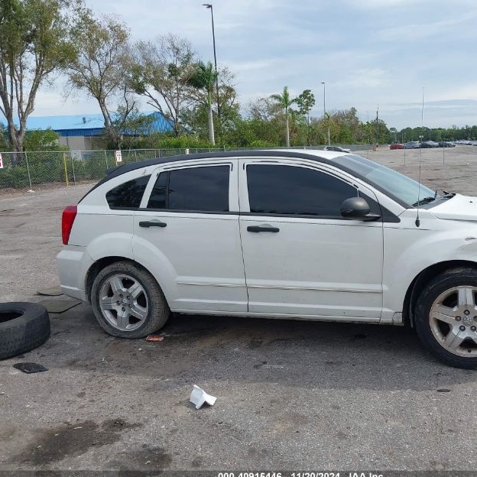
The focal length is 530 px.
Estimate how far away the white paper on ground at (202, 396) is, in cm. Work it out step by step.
Edges: (191, 391), (213, 405)
True size ~ 19.4 cm
Size in the image = sqrt((213 - 191)**2 + (405 - 391)**2) = 26 px
Depth = focal length * true size / size in the image = 530 * 19.4 / 26 = 395.5 cm
